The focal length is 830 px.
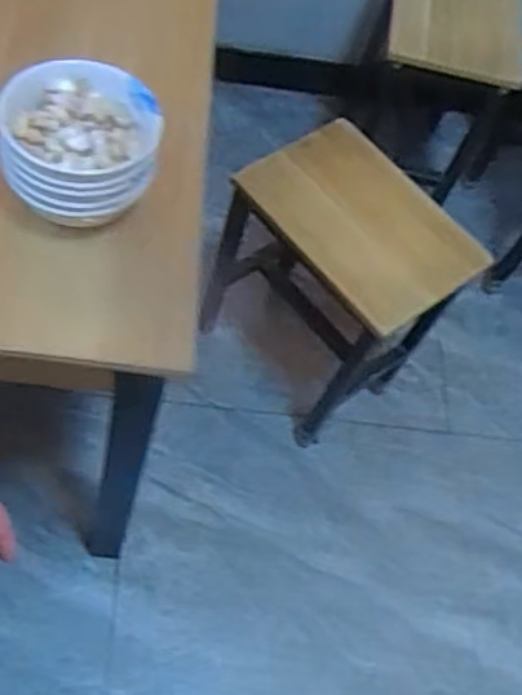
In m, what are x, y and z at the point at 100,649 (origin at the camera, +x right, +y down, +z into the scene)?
(-0.252, 0.473, 1.286)

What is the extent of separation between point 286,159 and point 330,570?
682mm

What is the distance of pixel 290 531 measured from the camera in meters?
1.441

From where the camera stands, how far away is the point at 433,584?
4.792 feet

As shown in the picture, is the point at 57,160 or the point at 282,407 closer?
the point at 57,160

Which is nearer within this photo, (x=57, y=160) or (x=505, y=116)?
(x=57, y=160)

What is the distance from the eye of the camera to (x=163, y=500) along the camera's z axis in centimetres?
142.5

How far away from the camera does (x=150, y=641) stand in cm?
130.7

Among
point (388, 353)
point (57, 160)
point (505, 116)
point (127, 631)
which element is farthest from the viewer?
point (505, 116)

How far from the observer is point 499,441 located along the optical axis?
1.602 m

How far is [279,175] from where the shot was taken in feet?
4.056

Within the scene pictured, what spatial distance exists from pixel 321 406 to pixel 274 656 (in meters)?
0.443

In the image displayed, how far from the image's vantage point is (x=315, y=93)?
1.930 m

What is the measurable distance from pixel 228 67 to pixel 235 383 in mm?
817

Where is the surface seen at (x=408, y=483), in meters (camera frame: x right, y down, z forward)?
(0.261, 0.244, 1.530)

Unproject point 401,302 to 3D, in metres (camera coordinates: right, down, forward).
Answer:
(0.189, -0.061, 1.170)

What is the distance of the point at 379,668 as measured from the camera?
1.352 meters

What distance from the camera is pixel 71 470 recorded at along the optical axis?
142.0 cm

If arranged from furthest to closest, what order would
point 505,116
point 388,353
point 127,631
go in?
point 505,116 > point 388,353 > point 127,631

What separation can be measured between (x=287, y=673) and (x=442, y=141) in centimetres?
121.5

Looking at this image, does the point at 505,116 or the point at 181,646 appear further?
the point at 505,116

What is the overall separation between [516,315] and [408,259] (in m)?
0.602

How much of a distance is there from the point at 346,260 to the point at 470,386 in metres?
0.551
